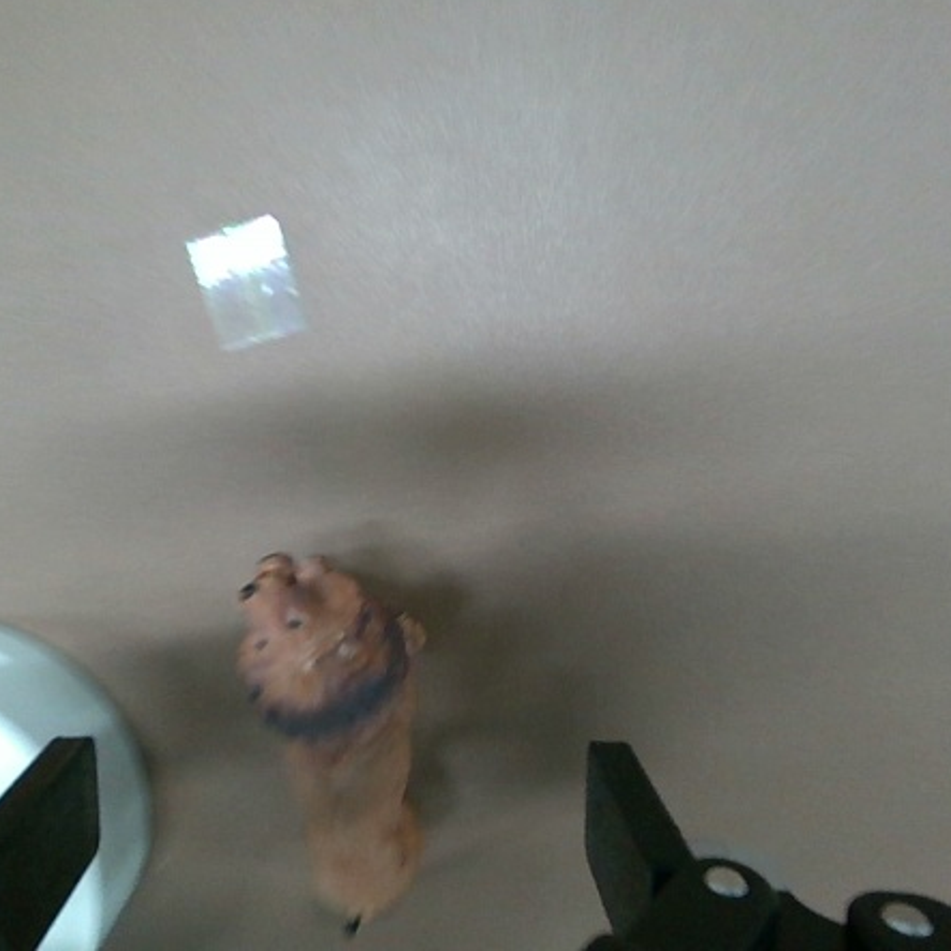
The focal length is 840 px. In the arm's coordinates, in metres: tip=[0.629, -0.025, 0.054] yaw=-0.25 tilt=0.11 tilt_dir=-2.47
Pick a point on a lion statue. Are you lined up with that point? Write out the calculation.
Lion statue: pixel (340, 748)
Going straight down, the gripper lands at: (346, 753)
Gap right in the image ≈ -0.001 m
Gap up in the image ≈ 0.001 m
Image right, in the arm's axes = (cos(yaw), sin(yaw)) = (cos(-0.25), sin(-0.25)) = (0.969, -0.247)
Image up, in the arm's axes = (-sin(yaw), cos(yaw)) = (0.247, 0.969)
Move = gap right × image right + gap up × image up = -0.001 × (0.969, -0.247) + 0.001 × (0.247, 0.969) = (-0.001, 0.001) m
Target = tip + move = (0.629, -0.025) + (-0.001, 0.001) = (0.628, -0.024) m
Length of the move = √((-0.001)² + 0.001²) = 0.001 m
Lined up (within 0.02 m)? 0.001 < 0.02, so yes
